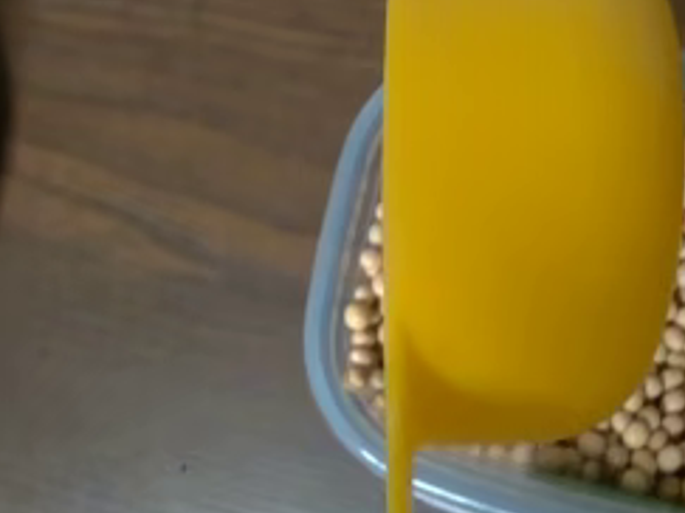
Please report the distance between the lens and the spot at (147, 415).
315 mm
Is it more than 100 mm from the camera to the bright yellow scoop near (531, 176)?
no
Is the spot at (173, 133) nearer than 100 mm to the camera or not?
no
